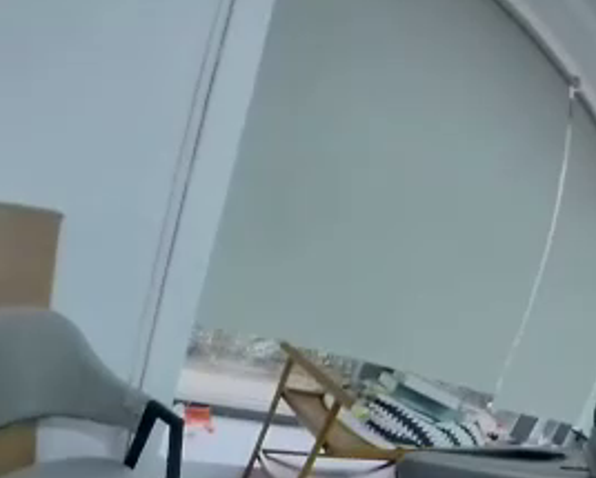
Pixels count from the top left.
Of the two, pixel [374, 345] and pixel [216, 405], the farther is pixel [374, 345].
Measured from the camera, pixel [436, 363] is 139.5 centimeters away.
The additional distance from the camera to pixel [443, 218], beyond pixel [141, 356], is 59.0 centimeters.
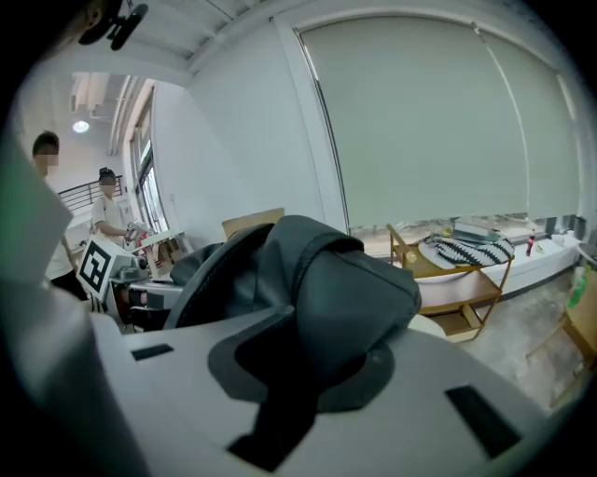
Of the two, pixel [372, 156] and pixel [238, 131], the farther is pixel [238, 131].
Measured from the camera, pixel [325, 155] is 71.8 centimeters away.
